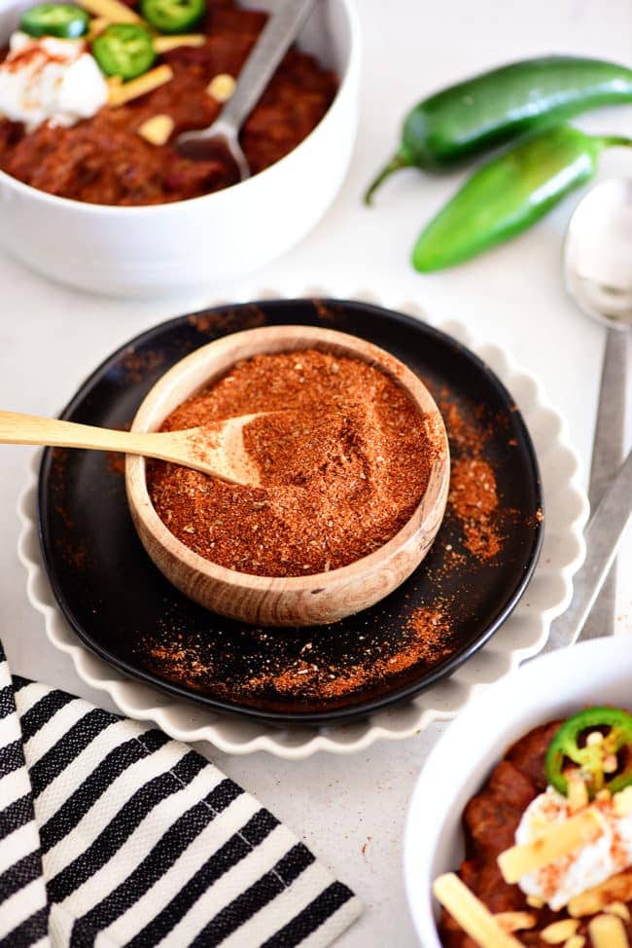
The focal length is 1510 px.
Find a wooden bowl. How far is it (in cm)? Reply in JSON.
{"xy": [283, 589], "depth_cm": 42.0}
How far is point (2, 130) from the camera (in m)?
0.56
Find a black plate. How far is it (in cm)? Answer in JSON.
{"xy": [315, 654], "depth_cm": 43.9}
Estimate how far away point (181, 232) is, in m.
0.52
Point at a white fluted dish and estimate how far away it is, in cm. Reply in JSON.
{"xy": [431, 700], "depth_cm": 43.9}
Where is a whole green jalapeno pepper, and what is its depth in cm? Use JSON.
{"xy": [509, 195], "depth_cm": 56.2}
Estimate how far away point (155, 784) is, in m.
0.43
